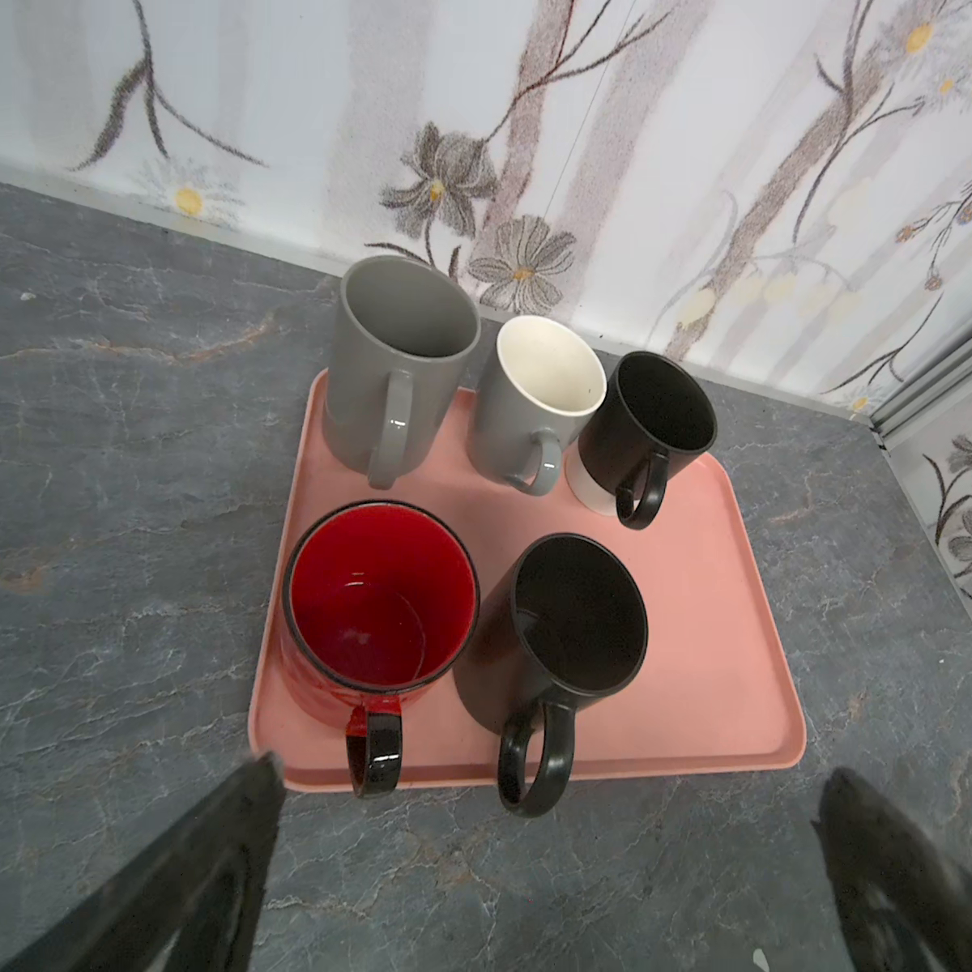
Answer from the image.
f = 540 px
Were the photo printed and hung upside down on a wall, which of the black mug @ (646,450) or the handle @ (533,801) would be seen nearer the ceiling?
the handle
If the photo is cropped starting at the lower edge, would the handle @ (533,801) be removed before the black mug @ (646,450)?
yes
If the black mug @ (646,450) slid straight toward the gripper, which way would it move across this image, right or left?
left
If you read the photo like a line of English text, does the black mug @ (646,450) come before or after the middle?
after
